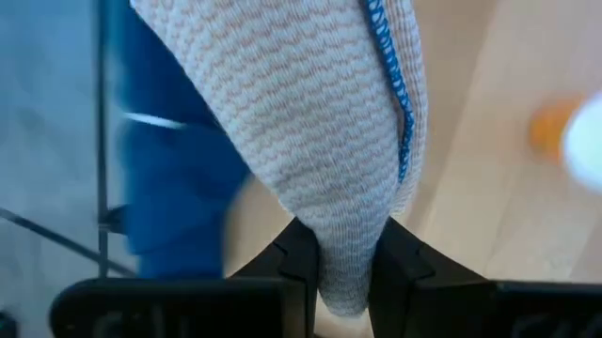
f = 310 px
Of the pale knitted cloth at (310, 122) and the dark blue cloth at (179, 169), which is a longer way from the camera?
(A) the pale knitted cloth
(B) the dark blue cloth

(B)

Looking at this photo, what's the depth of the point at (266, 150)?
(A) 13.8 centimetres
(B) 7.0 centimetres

(B)

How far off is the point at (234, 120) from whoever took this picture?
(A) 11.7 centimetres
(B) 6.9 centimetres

(B)

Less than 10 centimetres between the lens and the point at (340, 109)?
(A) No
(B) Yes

(B)

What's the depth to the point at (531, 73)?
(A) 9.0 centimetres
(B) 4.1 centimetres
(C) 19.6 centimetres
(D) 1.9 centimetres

(C)

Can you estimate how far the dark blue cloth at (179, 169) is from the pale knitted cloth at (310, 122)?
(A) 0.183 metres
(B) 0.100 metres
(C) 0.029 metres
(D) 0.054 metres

(A)

